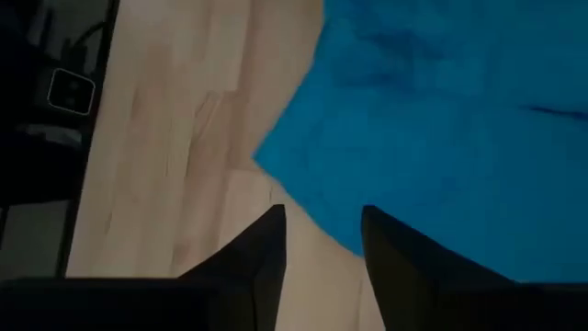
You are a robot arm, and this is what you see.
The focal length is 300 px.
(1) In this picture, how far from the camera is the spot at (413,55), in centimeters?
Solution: 23.6cm.
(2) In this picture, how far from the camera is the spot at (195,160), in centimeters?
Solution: 29.8cm.
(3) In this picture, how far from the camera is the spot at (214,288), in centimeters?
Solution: 4.0cm.
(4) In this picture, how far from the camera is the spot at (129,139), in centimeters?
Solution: 33.5cm.
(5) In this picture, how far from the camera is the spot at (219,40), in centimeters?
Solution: 31.0cm.
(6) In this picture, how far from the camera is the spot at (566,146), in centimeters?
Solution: 19.3cm.
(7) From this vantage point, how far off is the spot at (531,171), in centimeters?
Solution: 19.8cm.
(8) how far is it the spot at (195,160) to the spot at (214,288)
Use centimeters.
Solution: 27.4cm.
